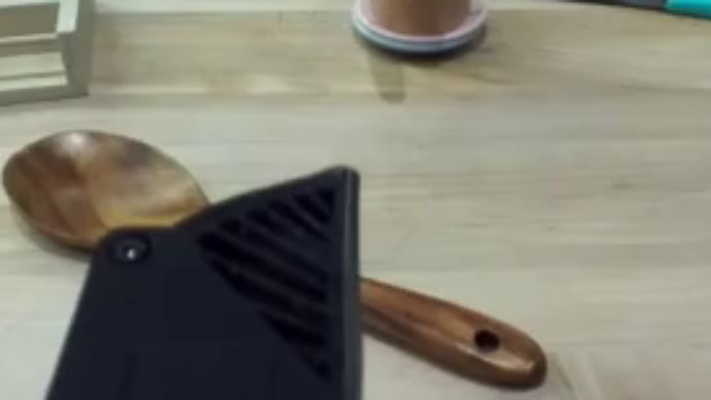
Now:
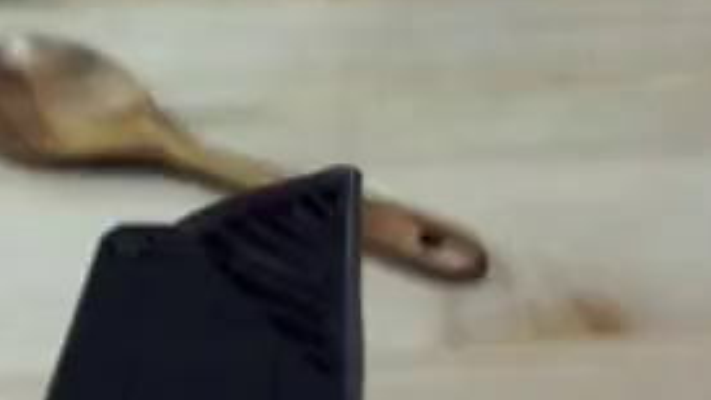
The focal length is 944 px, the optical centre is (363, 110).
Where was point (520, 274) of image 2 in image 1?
[582, 385]
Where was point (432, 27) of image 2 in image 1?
[486, 134]
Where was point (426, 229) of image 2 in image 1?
[481, 329]
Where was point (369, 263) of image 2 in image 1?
[420, 367]
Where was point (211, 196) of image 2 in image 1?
hidden
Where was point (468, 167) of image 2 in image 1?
[523, 273]
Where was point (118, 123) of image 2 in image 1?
[169, 217]
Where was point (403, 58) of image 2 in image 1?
[457, 164]
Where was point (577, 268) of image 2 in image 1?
[640, 381]
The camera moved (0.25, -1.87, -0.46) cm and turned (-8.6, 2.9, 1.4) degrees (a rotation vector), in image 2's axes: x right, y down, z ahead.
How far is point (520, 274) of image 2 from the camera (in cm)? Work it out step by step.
In image 1: (582, 385)
Lens distortion: small
Corrected for the turn = (582, 385) rotated by (8.6, -2.9, -1.4) degrees = (531, 230)
Shift in y = 230 - 274 = -44 px
Pixels from centre = 230 - 110 = 120 px
Depth = (focal length * move down - pixels from centre * move ahead) / shift = (944 * (-1.87) - 120 * (-0.46)) / (-44) = (-1765.28 - (-55.2)) / (-44) = -1710.08 / (-44) = 38.9 cm
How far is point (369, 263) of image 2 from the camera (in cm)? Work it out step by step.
In image 1: (420, 367)
Lens distortion: small
Corrected for the turn = (420, 367) rotated by (8.6, -2.9, -1.4) degrees = (375, 219)
Shift in y = 219 - 263 = -44 px
Pixels from centre = 219 - 110 = 109 px
Depth = (focal length * move down - pixels from centre * move ahead) / shift = (944 * (-1.87) - 109 * (-0.46)) / (-44) = (-1765.28 - (-50.14)) / (-44) = -1715.14 / (-44) = 39.0 cm
